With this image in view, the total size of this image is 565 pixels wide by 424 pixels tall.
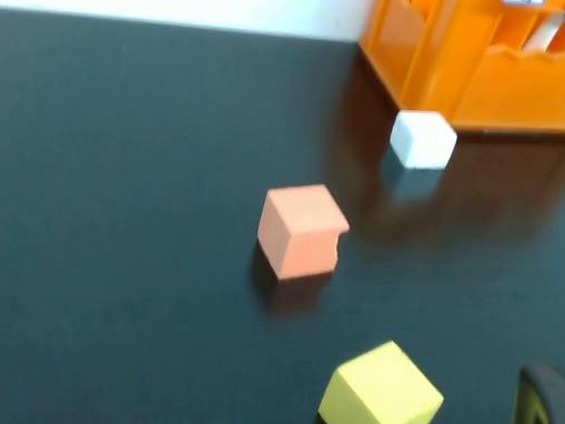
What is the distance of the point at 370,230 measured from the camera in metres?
0.438

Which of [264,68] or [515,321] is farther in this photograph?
[264,68]

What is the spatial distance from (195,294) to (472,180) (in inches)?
9.76

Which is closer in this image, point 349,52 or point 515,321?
point 515,321

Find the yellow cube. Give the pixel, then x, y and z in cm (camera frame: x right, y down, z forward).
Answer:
[381, 402], at (4.3, 8.4, 29.0)

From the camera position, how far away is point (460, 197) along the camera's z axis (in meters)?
0.488

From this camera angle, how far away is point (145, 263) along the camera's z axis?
37.7 cm

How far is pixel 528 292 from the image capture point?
422 millimetres

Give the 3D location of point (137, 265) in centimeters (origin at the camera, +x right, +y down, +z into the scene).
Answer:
(-8.0, 3.0, 37.4)

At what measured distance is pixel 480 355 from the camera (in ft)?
1.220

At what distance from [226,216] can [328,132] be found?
0.136 metres

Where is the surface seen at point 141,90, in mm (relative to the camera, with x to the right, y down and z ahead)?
(-105, -90, 510)

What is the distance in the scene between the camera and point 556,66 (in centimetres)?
53.7

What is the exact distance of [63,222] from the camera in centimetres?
38.9

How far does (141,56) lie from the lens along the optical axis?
548 mm

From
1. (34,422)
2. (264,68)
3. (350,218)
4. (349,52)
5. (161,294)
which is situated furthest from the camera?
(349,52)

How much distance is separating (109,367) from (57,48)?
30.2 cm

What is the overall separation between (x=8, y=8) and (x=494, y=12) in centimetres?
38.0
